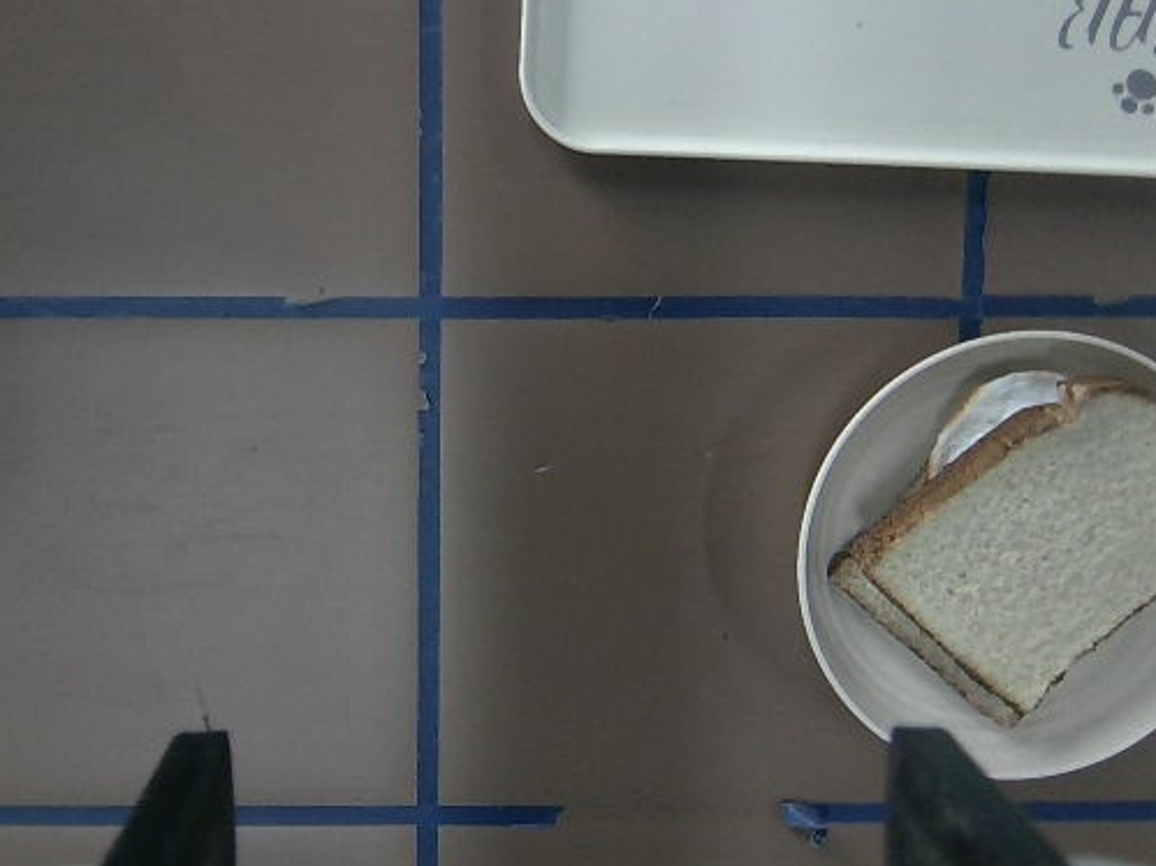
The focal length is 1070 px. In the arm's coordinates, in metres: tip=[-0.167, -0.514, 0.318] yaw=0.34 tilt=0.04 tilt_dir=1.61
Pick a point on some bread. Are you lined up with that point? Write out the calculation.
Bread: at (1013, 559)
Going straight down, the gripper lands at: (492, 446)
Error right in the image: about 0.218 m
Error up in the image: about -0.046 m
Image right, in the arm's axes = (cos(yaw), sin(yaw)) = (cos(0.34), sin(0.34)) = (0.943, 0.333)
Image up, in the arm's axes = (-sin(yaw), cos(yaw)) = (-0.333, 0.943)
Move = error right * image right + error up * image up = 0.218 * (0.943, 0.333) + (-0.046) * (-0.333, 0.943) = (0.221, 0.029) m
Target = tip + move = (-0.167, -0.514) + (0.221, 0.029) = (0.054, -0.485) m
Distance to move = sqrt(0.221^2 + 0.029^2) = 0.223 m
Lined up (within 0.02 m)? 0.223 >= 0.02, so no
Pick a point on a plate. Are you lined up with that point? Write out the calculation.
Plate: at (1122, 691)
Going straight down, the gripper lands at: (492, 446)
Error right in the image: about 0.285 m
Error up in the image: about -0.117 m
Image right, in the arm's axes = (cos(yaw), sin(yaw)) = (cos(0.34), sin(0.34)) = (0.943, 0.333)
Image up, in the arm's axes = (-sin(yaw), cos(yaw)) = (-0.333, 0.943)
Move = error right * image right + error up * image up = 0.285 * (0.943, 0.333) + (-0.117) * (-0.333, 0.943) = (0.308, -0.015) m
Target = tip + move = (-0.167, -0.514) + (0.308, -0.015) = (0.141, -0.529) m
Distance to move = sqrt(0.308^2 + (-0.015)^2) = 0.308 m
Lined up (within 0.02 m)? 0.308 >= 0.02, so no
